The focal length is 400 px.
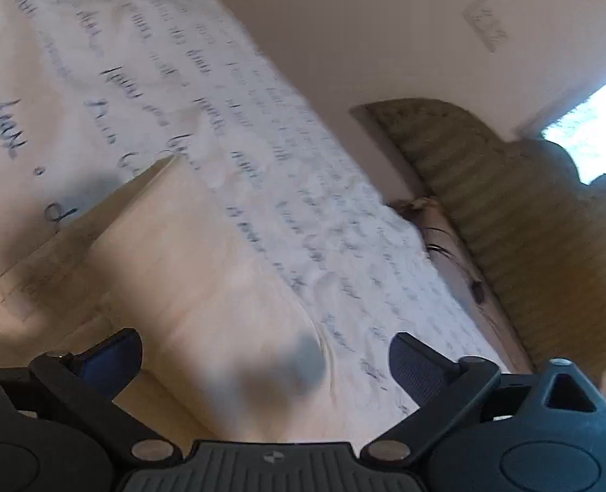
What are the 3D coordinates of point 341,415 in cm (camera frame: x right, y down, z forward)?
(3.3, 13.9, 30.7)

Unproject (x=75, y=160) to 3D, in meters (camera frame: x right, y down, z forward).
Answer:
(-0.133, -0.050, 0.204)

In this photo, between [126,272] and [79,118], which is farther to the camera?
[79,118]

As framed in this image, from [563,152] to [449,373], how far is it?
1.616 metres

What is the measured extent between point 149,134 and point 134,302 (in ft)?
0.562

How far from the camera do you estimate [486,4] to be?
1174mm

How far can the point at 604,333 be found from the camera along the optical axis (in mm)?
1610

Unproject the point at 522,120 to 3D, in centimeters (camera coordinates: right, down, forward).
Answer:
(86.5, -47.8, 133.7)

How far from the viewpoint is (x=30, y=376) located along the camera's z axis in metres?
0.079

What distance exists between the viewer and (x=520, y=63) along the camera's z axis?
124.4 cm

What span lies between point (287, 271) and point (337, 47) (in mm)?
1287

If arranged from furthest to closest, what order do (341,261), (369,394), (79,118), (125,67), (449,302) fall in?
(449,302) → (341,261) → (369,394) → (125,67) → (79,118)

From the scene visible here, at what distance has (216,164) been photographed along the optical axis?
0.335m

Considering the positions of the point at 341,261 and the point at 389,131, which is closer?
the point at 341,261

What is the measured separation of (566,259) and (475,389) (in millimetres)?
1791

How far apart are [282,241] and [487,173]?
4.289 feet

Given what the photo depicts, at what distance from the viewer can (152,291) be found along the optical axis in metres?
0.156

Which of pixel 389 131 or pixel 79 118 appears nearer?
pixel 79 118

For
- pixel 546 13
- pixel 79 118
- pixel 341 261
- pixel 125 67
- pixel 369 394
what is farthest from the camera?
pixel 546 13

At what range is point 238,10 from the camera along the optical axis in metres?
1.362

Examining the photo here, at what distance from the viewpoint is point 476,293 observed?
1275 millimetres

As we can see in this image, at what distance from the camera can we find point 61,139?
0.648 ft

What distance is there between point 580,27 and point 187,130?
1.623 metres
